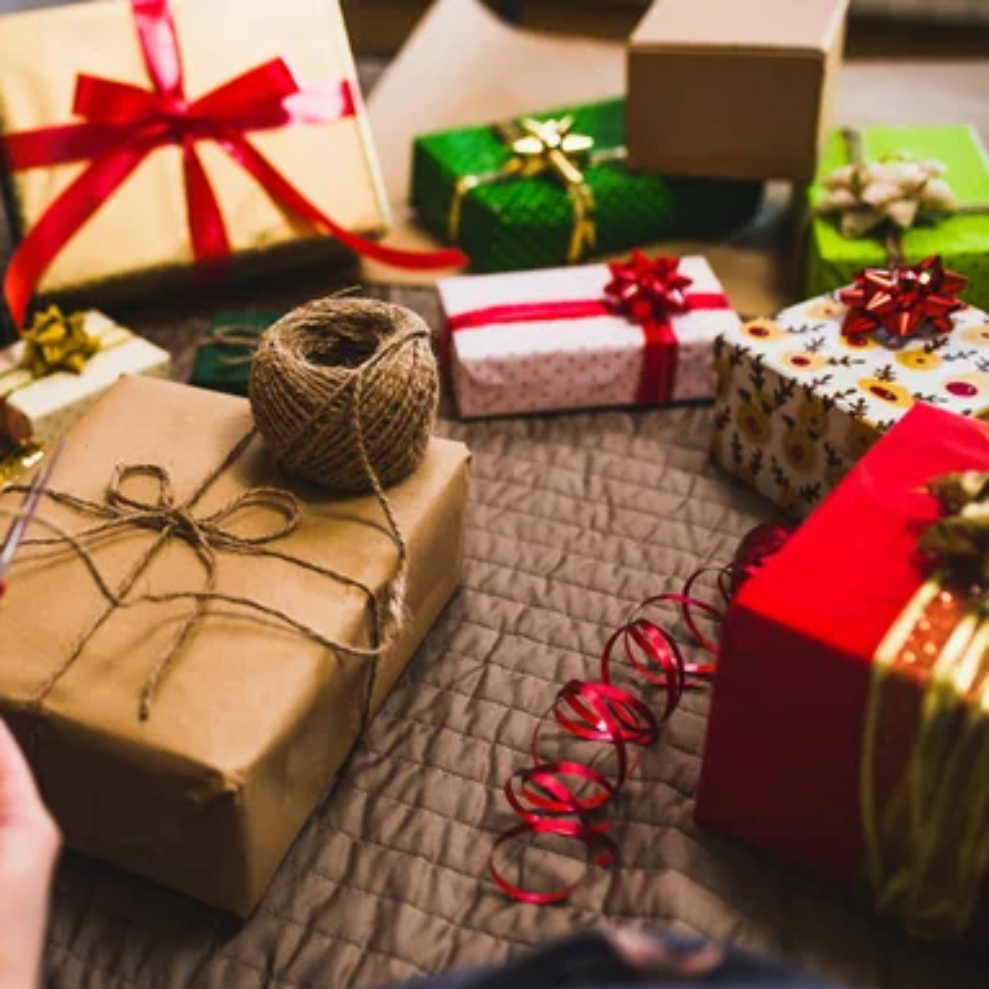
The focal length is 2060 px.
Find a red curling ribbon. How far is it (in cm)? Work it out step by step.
Position in the image: (621, 716)
Edge pixels: (502, 889), (765, 525)
Size in pixels = √((765 - 502)² + (889 - 525)²) = 449 px
Actual size ≈ 24.5 cm
Depth = focal length × actual size / size in pixels = 2060 × 24.5 / 449 = 112.4 cm
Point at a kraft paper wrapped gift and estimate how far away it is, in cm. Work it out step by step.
Position in the image: (228, 667)
Edge pixels: (47, 801), (435, 440)
Size in pixels = √((435 - 47)² + (801 - 440)²) = 530 px
Actual size ≈ 26.8 cm
Depth = focal length × actual size / size in pixels = 2060 × 26.8 / 530 = 104.2 cm
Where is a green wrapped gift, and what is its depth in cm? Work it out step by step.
Position in the image: (559, 192)
Edge pixels: (411, 184), (757, 205)
Size in pixels = √((757 - 411)² + (205 - 184)²) = 347 px
Actual size ≈ 24.9 cm
Depth = focal length × actual size / size in pixels = 2060 × 24.9 / 347 = 147.8 cm
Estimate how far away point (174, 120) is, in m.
1.45
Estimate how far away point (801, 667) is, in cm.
97.4
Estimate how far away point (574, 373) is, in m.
1.34
